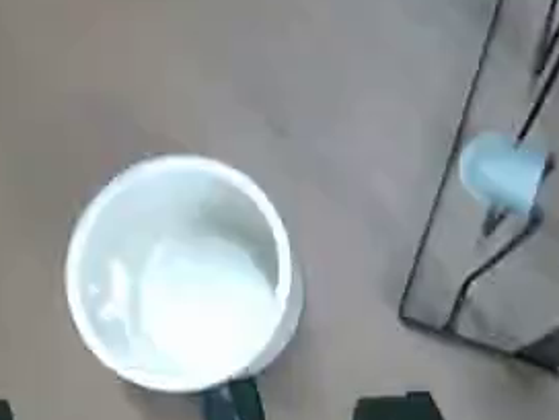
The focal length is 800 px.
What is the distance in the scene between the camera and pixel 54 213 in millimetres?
430

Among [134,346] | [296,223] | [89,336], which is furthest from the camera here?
[296,223]

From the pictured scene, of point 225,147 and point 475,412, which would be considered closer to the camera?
point 475,412

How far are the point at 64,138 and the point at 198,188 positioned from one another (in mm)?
123

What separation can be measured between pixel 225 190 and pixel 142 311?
0.312ft

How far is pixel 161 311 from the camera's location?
16.04 inches

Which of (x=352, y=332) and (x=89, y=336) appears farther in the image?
(x=352, y=332)

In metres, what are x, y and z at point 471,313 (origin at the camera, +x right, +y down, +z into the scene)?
(0.091, 0.049, 0.389)

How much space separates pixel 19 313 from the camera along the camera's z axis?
420 millimetres

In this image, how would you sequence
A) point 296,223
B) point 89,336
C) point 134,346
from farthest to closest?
point 296,223 > point 134,346 > point 89,336

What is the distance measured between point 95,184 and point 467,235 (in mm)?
197

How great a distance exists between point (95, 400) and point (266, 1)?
0.764ft

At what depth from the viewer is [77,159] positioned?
1.429ft

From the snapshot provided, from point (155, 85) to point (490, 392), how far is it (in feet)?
0.77

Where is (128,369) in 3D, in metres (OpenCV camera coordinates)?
(-0.060, 0.063, 0.319)

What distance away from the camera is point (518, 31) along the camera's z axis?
418mm

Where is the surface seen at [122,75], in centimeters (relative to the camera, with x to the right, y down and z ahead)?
(-8.9, -7.6, 44.3)

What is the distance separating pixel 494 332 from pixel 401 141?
0.10 m

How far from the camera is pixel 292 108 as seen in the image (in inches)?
16.73

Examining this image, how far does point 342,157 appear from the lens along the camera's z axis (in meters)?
0.41

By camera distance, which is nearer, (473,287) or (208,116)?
(473,287)

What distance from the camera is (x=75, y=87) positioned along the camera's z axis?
0.45m

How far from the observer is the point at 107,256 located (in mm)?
357
